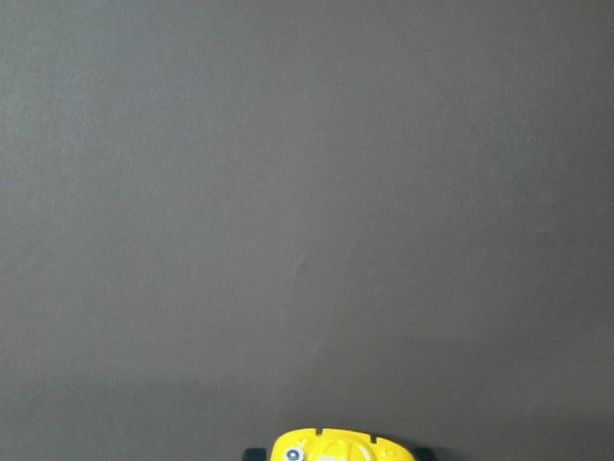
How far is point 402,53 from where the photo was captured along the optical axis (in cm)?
17.1

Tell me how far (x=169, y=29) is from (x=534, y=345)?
7.18 inches

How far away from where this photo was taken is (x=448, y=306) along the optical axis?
16.5 centimetres

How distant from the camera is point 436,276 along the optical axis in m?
0.166

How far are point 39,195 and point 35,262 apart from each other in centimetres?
2.5

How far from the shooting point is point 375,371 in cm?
16.4

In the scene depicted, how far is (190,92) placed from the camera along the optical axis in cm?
17.1

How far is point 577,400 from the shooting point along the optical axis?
16.3 cm

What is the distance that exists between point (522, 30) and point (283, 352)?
153mm

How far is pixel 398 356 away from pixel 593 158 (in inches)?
4.12

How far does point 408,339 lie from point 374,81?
0.322ft

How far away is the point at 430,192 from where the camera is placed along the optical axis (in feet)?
0.550

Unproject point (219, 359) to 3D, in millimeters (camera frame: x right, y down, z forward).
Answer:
(-33, 47, 165)

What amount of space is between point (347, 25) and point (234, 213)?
85mm

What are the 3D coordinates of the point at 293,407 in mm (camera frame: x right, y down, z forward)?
(-5, 64, 163)

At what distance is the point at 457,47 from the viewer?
171 mm

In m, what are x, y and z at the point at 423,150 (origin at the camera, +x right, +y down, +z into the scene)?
(0.044, -0.031, 0.169)

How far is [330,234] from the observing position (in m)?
0.167
